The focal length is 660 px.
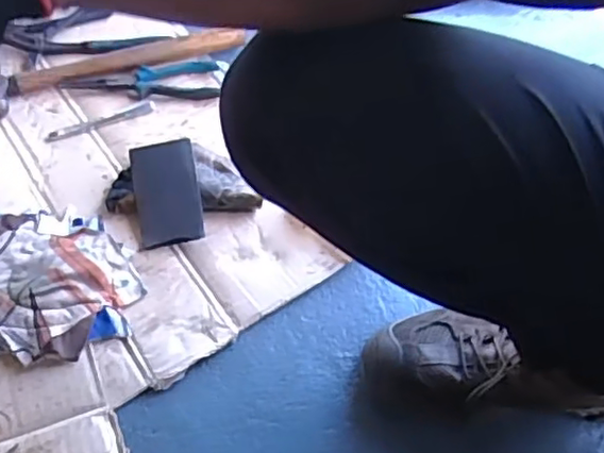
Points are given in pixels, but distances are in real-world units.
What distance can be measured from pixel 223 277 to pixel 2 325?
220 millimetres

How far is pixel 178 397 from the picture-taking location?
62.8cm

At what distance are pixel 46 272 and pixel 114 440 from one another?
0.18 m

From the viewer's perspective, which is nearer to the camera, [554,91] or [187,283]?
[554,91]

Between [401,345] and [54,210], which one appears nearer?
[401,345]

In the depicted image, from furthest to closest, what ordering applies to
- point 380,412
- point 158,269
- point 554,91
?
1. point 158,269
2. point 380,412
3. point 554,91

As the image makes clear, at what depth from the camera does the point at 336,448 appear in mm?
637

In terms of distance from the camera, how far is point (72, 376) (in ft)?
1.99

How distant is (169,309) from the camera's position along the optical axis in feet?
2.19

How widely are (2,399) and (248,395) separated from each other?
223 mm

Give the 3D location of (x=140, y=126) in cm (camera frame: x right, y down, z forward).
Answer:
(-19.6, -12.2, 80.0)

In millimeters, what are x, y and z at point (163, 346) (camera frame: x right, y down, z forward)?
(-136, 117, 647)

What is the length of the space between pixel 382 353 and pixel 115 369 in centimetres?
25.3

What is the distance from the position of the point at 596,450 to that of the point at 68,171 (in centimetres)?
63.4

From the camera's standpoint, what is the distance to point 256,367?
658 mm

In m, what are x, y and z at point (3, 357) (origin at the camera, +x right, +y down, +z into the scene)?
(-0.274, 0.120, 0.600)

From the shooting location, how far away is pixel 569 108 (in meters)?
0.42

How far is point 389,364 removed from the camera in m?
0.62

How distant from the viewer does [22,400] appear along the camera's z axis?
0.58 m

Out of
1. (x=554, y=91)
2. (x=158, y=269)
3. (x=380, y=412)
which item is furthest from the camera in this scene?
(x=158, y=269)

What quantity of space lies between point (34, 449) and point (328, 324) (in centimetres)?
30.3

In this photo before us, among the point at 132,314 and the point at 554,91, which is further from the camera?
the point at 132,314

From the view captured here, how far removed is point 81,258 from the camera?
668 mm
